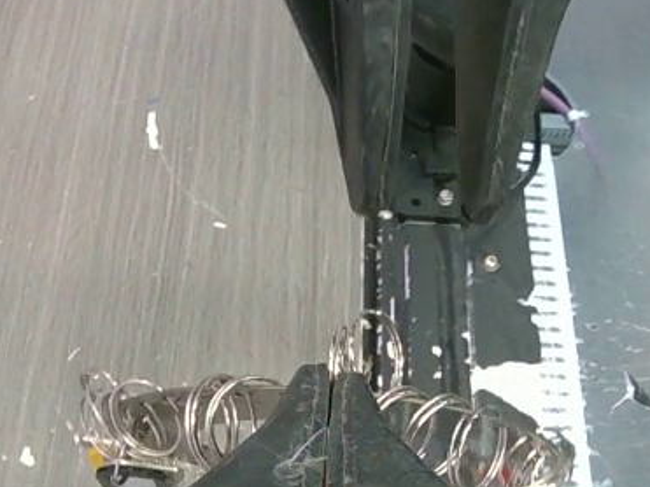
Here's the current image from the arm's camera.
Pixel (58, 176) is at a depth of 47.2 centimetres.
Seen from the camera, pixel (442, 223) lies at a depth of 47.0 centimetres.
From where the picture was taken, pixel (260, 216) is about 46.6 centimetres away.
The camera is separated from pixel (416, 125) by 49.0 centimetres.
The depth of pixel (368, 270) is 45.1 centimetres.
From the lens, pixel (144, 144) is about 48.8 centimetres away.
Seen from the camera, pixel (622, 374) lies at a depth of 42.3 centimetres.
